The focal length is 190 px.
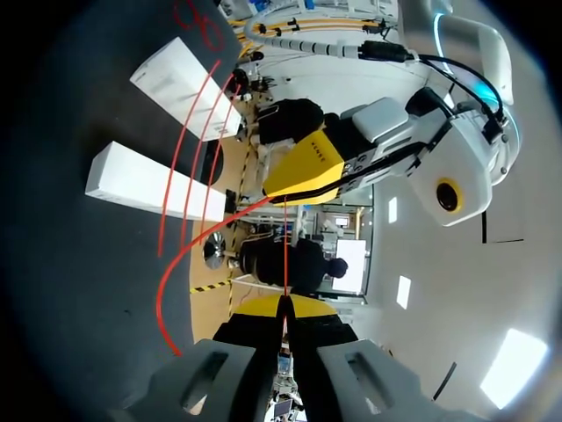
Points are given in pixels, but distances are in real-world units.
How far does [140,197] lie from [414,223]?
365.6cm

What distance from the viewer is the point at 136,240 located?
26.9 cm

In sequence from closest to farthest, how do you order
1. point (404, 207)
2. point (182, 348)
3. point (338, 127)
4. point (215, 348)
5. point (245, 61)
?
point (215, 348), point (338, 127), point (182, 348), point (245, 61), point (404, 207)

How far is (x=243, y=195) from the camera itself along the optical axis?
2.200 meters

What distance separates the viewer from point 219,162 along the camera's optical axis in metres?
1.051

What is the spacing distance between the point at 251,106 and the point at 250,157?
28.07 inches

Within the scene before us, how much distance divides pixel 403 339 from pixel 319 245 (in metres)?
2.628

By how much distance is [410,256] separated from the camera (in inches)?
109.98

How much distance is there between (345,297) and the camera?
16.240 feet

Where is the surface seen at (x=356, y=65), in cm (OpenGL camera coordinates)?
(98.2, 205.8, -178.7)

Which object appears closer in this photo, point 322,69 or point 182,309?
point 182,309

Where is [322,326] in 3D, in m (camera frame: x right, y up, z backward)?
(0.016, -0.049, -0.069)

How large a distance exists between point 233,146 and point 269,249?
1186mm

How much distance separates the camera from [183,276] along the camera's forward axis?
15.61 inches

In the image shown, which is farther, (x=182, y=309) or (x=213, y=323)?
(x=213, y=323)

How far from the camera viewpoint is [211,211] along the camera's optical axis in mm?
349

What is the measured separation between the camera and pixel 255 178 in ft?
8.165

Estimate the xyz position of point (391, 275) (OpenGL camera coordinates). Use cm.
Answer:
(240.3, -137.7, -356.7)

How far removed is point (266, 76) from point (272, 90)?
1.139 ft

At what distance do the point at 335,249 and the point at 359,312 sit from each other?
9.218 ft

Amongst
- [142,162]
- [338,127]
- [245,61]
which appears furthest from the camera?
[245,61]

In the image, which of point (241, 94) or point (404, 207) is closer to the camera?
point (241, 94)

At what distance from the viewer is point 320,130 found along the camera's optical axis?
95 mm
